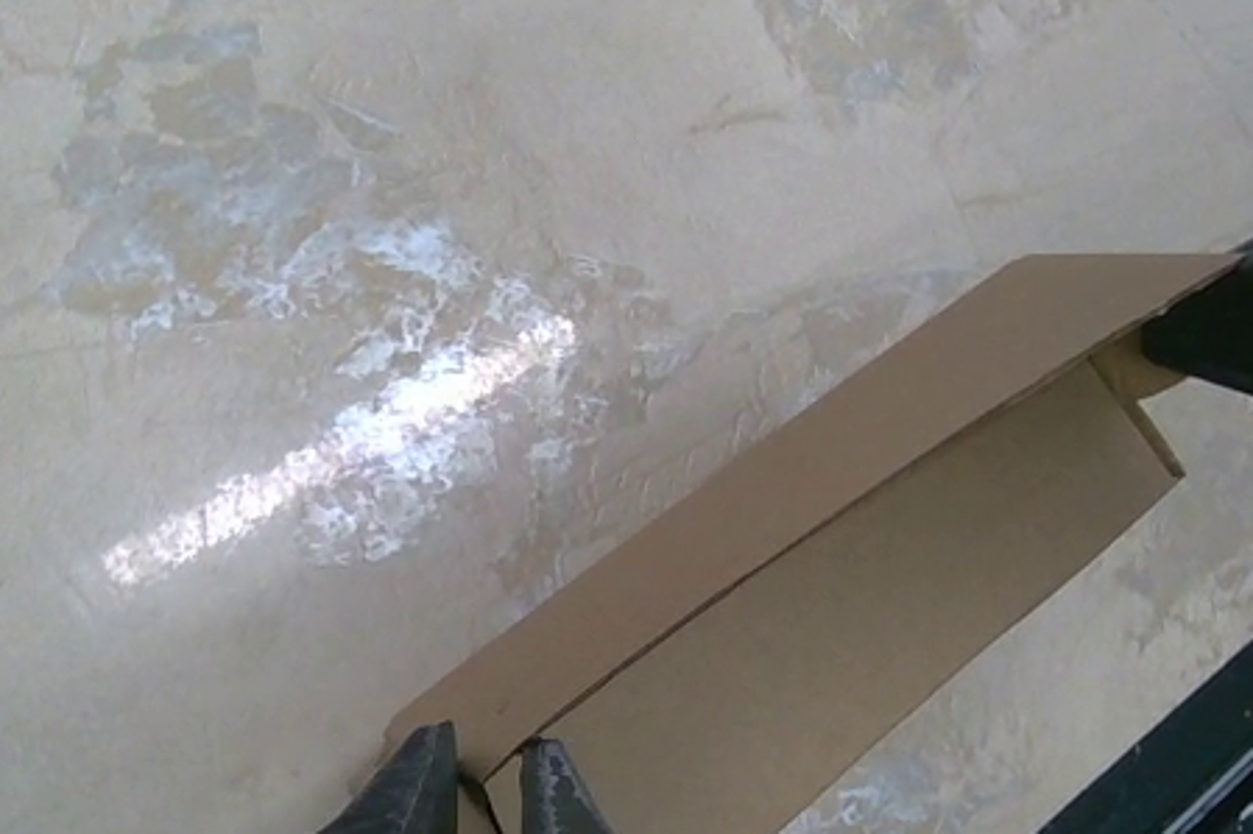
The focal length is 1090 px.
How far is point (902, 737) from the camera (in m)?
0.320
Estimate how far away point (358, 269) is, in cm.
28.5
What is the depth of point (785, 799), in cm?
20.9
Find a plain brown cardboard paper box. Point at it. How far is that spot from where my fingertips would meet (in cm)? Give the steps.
Where the fingertips would meet: pixel (487, 755), depth ≈ 14.8 cm
Plain brown cardboard paper box: pixel (768, 628), depth ≈ 20.9 cm
Ahead = object depth - fingertip depth = 20.9 - 14.8 = 6.1 cm
Right of the fingertips ≈ 5.1 cm
Down from the fingertips ≈ -1.4 cm
Distance = sqrt(ahead^2 + right^2 + down^2) = sqrt(6.1^2 + 5.1^2 + (-1.4)^2) = 8.1 cm
